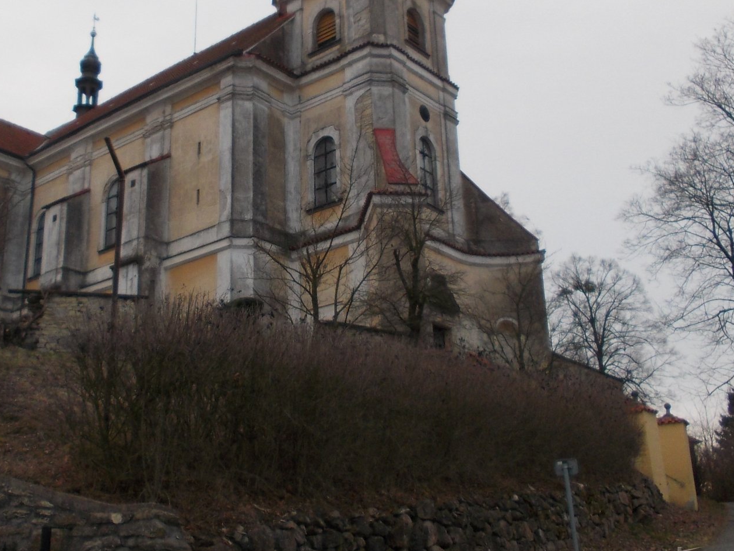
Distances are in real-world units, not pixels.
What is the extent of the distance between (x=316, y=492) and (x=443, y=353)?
17.5 ft

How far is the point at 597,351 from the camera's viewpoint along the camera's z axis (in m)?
39.5

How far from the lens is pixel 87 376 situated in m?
10.0

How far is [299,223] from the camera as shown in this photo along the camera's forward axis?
2777cm

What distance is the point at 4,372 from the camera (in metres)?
14.5

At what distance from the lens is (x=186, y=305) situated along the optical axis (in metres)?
11.6

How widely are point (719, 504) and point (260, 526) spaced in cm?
2637

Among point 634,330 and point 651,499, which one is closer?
point 651,499

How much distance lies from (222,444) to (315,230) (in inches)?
657

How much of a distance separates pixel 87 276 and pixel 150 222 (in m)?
3.98

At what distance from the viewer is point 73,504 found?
8756 mm

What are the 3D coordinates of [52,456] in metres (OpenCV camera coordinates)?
(-3.49, 2.01, 10.26)

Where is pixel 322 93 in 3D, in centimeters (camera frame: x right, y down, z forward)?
(-137, -562, 2844)

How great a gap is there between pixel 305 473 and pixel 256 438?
0.85 m

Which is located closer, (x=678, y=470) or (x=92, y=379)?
(x=92, y=379)

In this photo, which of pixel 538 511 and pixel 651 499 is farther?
pixel 651 499

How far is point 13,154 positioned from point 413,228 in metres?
19.5

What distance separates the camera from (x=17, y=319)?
2246 centimetres

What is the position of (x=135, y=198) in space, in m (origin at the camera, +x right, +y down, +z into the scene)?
(-7.09, -2.34, 27.94)

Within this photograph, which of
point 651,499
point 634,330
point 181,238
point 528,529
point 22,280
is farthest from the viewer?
point 634,330

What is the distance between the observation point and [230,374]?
34.2 ft

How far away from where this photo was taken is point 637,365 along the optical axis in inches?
1548

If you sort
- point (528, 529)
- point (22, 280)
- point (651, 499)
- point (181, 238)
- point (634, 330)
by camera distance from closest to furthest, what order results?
point (528, 529)
point (651, 499)
point (181, 238)
point (22, 280)
point (634, 330)
